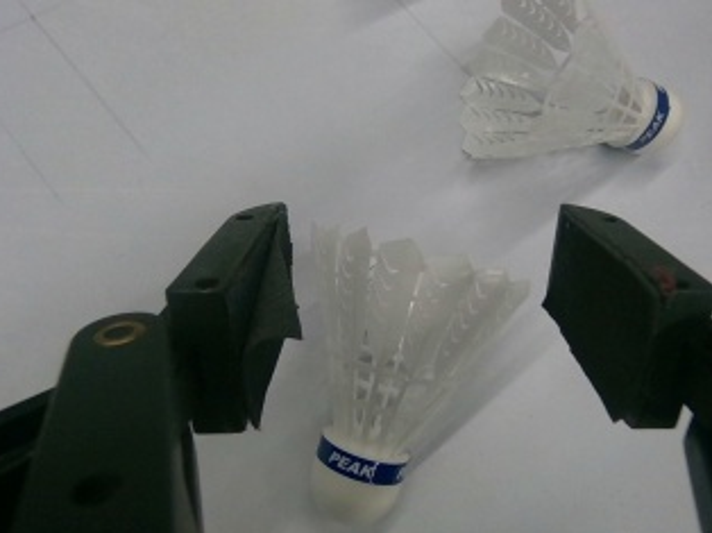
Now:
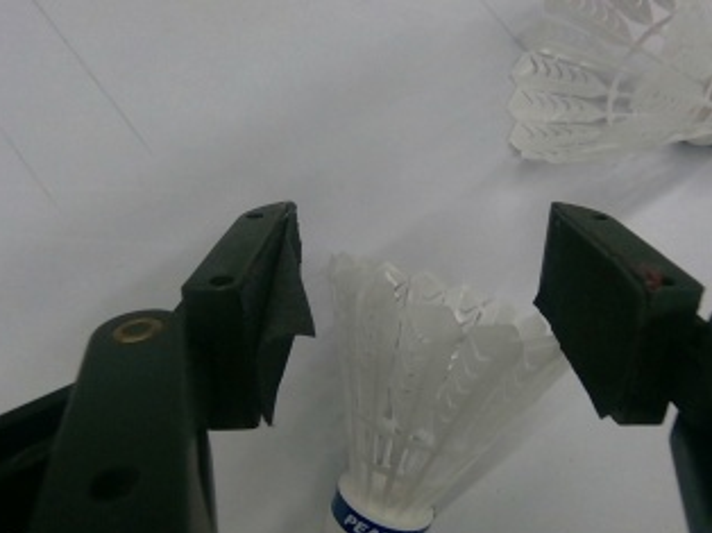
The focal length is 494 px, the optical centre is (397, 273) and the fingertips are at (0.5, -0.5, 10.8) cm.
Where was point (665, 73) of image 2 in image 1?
[586, 90]
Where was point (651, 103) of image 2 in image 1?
[577, 115]
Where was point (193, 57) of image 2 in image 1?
[188, 81]
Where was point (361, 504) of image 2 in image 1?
[344, 443]
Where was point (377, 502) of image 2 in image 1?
[358, 440]
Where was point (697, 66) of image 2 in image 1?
[610, 83]
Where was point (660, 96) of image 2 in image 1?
[584, 109]
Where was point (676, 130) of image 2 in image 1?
[599, 135]
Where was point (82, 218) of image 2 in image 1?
[87, 216]
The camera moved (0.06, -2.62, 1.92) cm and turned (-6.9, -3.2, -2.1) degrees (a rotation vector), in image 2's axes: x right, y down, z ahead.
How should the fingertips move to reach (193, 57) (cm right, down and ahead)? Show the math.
In image 1: (188, 81)
Lens distortion: small
Without the rotation = (188, 81) rotated by (6.9, 3.2, 2.1) degrees = (217, 7)
Shift in y = 7 - 57 = -50 px
Pixels from centre = 7 - 273 = -266 px
Depth = (focal length × move down - pixels from centre × move ahead) / shift = (494 × (-2.62) - (-266) × 1.92) / (-50) = (-1294.28 - (-510.72)) / (-50) = -783.56 / (-50) = 15.7 cm
Right of the camera = (x - centre x) × depth / focal length = (193 - 397) × 15.7 / 494 = -6.5 cm
Down from the camera = (y - centre y) × depth / focal length = (57 - 273) × 15.7 / 494 = -6.9 cm
Offset = (right, down, depth) - fingertips = (-6.5, -6.9, 15.7) - (0.5, -0.5, 10.8) = (-7.0, -6.4, 4.9) cm
Would closing now pinch that exact spot? no
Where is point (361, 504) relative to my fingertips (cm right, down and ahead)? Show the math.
In image 1: (344, 443)
Lens distortion: small
Without the rotation = (344, 443) rotated by (6.9, 3.2, 2.1) degrees = (368, 377)
Shift in y = 377 - 504 = -127 px
Pixels from centre = 377 - 273 = 104 px
Depth = (focal length × move down - pixels from centre × move ahead) / shift = (494 × (-2.62) - 104 × 1.92) / (-127) = (-1294.28 - 199.68) / (-127) = -1493.96 / (-127) = 11.8 cm
Right of the camera = (x - centre x) × depth / focal length = (361 - 397) × 11.8 / 494 = -0.9 cm
Down from the camera = (y - centre y) × depth / focal length = (504 - 273) × 11.8 / 494 = 5.5 cm
Offset = (right, down, depth) - fingertips = (-0.9, 5.5, 11.8) - (0.5, -0.5, 10.8) = (-1.4, 6.0, 1.0) cm
Would closing now pinch that exact spot? no
